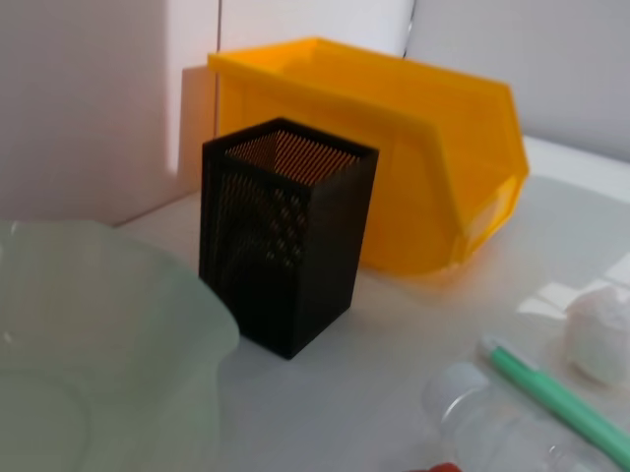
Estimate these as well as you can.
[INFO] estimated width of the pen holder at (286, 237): 98 millimetres
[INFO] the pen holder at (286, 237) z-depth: 310 millimetres
